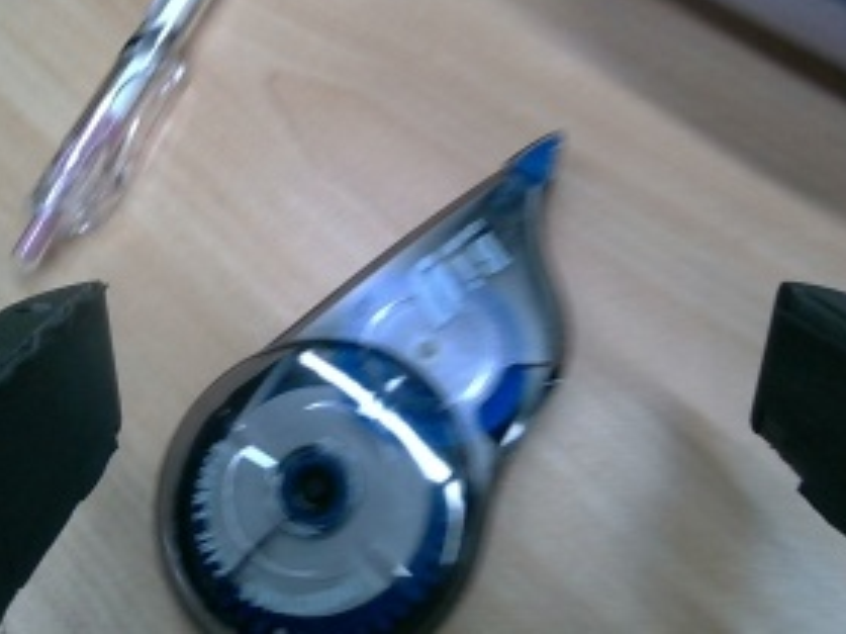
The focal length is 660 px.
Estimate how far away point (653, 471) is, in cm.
10.6
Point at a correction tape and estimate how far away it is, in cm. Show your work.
Location: (344, 441)
Edge pixels: (322, 304), (482, 518)
Apparent span = √((482 - 322)² + (518 - 304)²) = 267 px
True span ≈ 4.2 cm
Distance = focal length · true span / apparent span = 660 · 4.2 / 267 = 10.4 cm
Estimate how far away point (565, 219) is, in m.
0.13
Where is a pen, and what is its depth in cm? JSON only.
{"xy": [86, 180], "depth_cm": 14.0}
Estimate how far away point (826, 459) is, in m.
0.08
